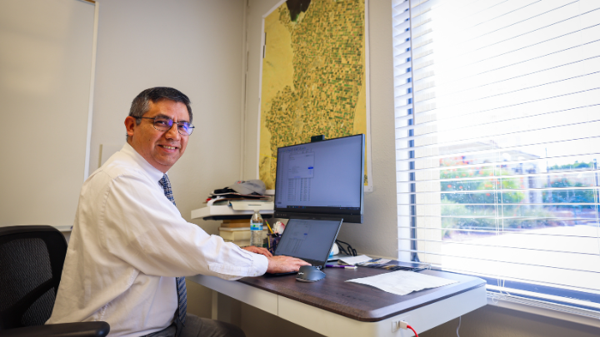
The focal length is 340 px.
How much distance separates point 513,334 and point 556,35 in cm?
108

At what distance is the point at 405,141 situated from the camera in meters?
1.67

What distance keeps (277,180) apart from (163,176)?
0.62 m

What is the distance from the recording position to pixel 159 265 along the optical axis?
1.10 m

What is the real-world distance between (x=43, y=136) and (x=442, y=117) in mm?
2098

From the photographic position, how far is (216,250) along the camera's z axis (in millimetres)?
1112

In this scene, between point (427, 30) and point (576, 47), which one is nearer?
point (576, 47)

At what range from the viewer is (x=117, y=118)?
2.19 m

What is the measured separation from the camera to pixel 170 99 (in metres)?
1.35

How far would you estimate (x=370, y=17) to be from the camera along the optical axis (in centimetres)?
182

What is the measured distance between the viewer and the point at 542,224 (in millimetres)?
1228

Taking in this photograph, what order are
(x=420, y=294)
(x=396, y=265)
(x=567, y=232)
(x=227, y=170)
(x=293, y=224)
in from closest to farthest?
1. (x=420, y=294)
2. (x=567, y=232)
3. (x=396, y=265)
4. (x=293, y=224)
5. (x=227, y=170)

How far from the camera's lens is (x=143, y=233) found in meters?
1.06

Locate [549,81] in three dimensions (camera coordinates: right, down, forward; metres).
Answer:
(0.89, -0.31, 1.22)

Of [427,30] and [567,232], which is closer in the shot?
[567,232]

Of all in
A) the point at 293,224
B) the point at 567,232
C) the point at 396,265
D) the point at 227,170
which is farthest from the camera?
the point at 227,170

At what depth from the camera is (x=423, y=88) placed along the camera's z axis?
159cm

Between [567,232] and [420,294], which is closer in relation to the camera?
[420,294]

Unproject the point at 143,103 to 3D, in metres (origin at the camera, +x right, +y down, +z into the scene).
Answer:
(-0.61, -0.25, 1.33)

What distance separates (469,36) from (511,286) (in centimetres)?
104

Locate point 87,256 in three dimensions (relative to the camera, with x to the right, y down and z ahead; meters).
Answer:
(-0.67, 0.28, 1.08)

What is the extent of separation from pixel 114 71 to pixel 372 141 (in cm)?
170

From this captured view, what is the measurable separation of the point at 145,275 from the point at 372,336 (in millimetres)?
737
